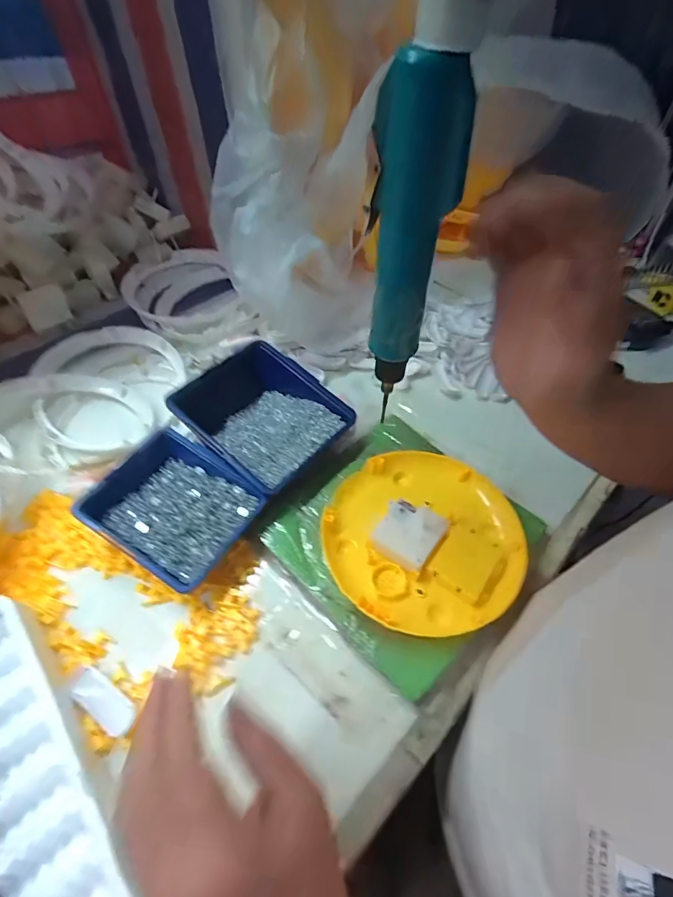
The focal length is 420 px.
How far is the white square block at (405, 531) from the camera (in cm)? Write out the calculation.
Edge pixels: (426, 506), (391, 560)
True size across the line of sight: about 6.1 cm
Size in the image = sqrt((426 - 391)^2 + (560 - 506)^2) = 64 px
Distance from the camera = focal length * true size / size in the image = 420 * 6.1 / 64 = 40.0 cm
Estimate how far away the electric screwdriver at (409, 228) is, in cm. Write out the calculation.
Edge pixels: (436, 50), (386, 397)
True size across the line of sight: about 20.8 cm
Size in the image = sqrt((436 - 386)^2 + (397 - 50)^2) = 351 px
Distance from the camera = focal length * true size / size in the image = 420 * 20.8 / 351 = 24.9 cm
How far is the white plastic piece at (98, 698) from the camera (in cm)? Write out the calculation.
Edge pixels: (75, 676), (129, 729)
True size across the line of sight: about 5.9 cm
Size in the image = sqrt((129 - 75)^2 + (729 - 676)^2) = 76 px
Distance from the camera = focal length * true size / size in the image = 420 * 5.9 / 76 = 32.6 cm
